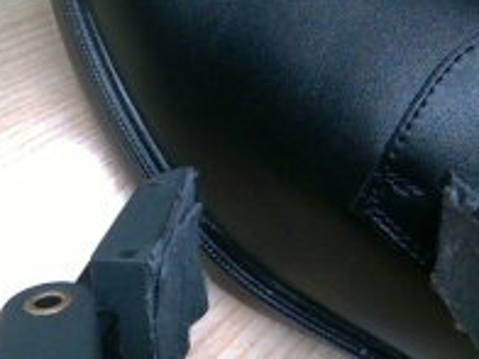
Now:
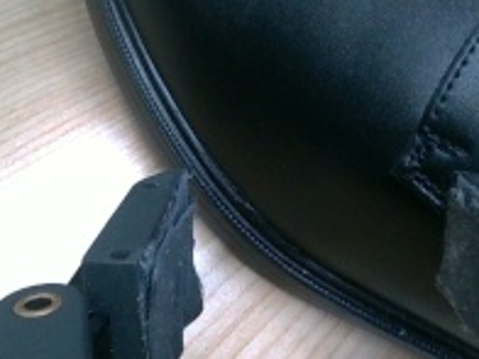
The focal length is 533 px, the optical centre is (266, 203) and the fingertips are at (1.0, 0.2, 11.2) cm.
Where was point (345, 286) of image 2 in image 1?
[308, 307]
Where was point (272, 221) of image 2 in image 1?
[238, 243]
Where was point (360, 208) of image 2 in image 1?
[322, 236]
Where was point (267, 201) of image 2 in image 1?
[233, 224]
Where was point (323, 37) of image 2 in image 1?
[289, 70]
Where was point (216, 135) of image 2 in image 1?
[183, 158]
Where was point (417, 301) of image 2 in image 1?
[377, 323]
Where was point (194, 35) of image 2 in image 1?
[161, 59]
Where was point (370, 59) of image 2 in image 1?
[333, 94]
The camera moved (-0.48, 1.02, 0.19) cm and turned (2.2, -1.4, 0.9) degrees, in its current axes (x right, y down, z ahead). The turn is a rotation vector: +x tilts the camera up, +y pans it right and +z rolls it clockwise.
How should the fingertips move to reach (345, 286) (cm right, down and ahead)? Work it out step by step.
Same point in image 1: (308, 307)
Lens distortion: small
Without the rotation = (308, 307) rotated by (-2.2, 1.4, -0.9) degrees = (323, 328)
Shift in y = 328 - 286 = 42 px
Pixels from centre = 328 - 203 = 125 px
Depth = (focal length * move down - pixels from centre * move ahead) / shift = (533 * 1.02 - 125 * 0.19) / 42 = (543.66 - 23.75) / 42 = 519.91 / 42 = 12.4 cm
Right of the camera = (x - centre x) * depth / focal length = (345 - 266) * 12.4 / 533 = 1.8 cm
Down from the camera = (y - centre y) * depth / focal length = (286 - 203) * 12.4 / 533 = 1.9 cm
Offset = (right, down, depth) - fingertips = (1.8, 1.9, 12.4) - (1.0, 0.2, 11.2) = (0.8, 1.7, 1.2) cm
Between the fingers? no
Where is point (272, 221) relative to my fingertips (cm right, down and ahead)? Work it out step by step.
Same point in image 1: (238, 243)
Lens distortion: small
Without the rotation = (238, 243) rotated by (-2.2, 1.4, -0.9) degrees = (252, 264)
Shift in y = 264 - 221 = 43 px
Pixels from centre = 264 - 203 = 61 px
Depth = (focal length * move down - pixels from centre * move ahead) / shift = (533 * 1.02 - 61 * 0.19) / 43 = (543.66 - 11.59) / 43 = 532.07 / 43 = 12.4 cm
Right of the camera = (x - centre x) * depth / focal length = (272 - 266) * 12.4 / 533 = 0.1 cm
Down from the camera = (y - centre y) * depth / focal length = (221 - 203) * 12.4 / 533 = 0.4 cm
Offset = (right, down, depth) - fingertips = (0.1, 0.4, 12.4) - (1.0, 0.2, 11.2) = (-0.9, 0.2, 1.2) cm
Between the fingers? maybe
